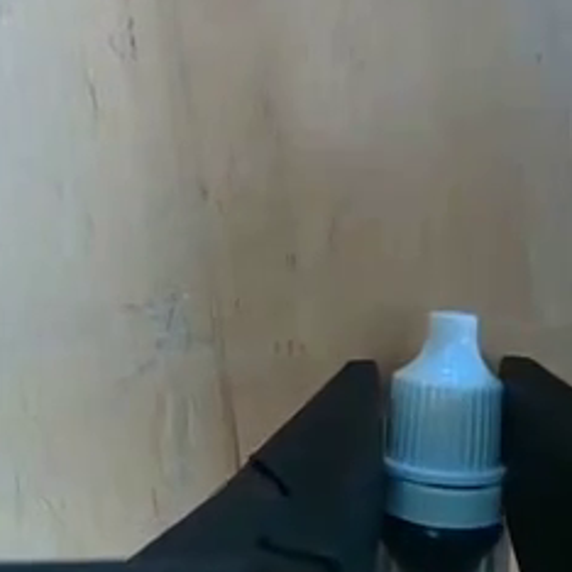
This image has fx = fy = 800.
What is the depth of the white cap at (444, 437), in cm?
9.7
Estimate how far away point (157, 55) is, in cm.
10.8
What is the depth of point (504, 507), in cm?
9.7
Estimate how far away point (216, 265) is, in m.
0.110
